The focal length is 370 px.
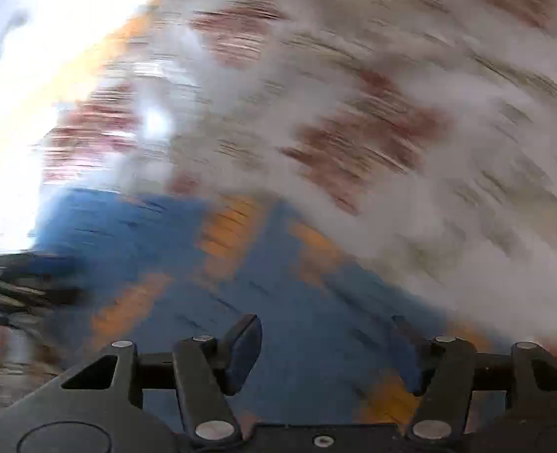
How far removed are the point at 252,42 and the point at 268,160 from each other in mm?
191

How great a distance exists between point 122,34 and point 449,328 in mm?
833

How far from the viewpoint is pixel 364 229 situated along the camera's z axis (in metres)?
0.235

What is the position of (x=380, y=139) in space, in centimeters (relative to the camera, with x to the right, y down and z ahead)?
(8.4, -7.3, 29.5)

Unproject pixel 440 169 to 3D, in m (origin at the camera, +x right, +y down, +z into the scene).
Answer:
(0.112, -0.040, 0.238)

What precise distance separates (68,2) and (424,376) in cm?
133.6

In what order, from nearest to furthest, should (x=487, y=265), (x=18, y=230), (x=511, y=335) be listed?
(x=511, y=335), (x=487, y=265), (x=18, y=230)

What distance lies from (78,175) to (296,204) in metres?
0.300

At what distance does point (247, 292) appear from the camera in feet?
0.779

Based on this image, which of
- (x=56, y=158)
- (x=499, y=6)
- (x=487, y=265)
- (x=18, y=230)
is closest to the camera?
(x=487, y=265)

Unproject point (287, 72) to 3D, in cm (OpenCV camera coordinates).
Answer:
(0.7, -18.2, 41.2)

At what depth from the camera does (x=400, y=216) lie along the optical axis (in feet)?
0.756

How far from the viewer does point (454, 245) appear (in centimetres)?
20.1

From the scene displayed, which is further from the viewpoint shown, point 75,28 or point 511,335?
point 75,28

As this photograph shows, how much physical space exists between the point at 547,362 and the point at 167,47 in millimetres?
574

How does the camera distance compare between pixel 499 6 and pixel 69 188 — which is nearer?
pixel 499 6

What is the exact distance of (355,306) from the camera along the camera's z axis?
0.193 meters

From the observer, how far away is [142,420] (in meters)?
0.057

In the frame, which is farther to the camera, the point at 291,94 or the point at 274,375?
the point at 291,94

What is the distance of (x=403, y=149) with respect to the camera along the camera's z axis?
27.0 centimetres

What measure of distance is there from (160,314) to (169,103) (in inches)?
12.40

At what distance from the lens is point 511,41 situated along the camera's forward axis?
10.99 inches

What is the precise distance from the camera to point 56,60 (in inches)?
43.85
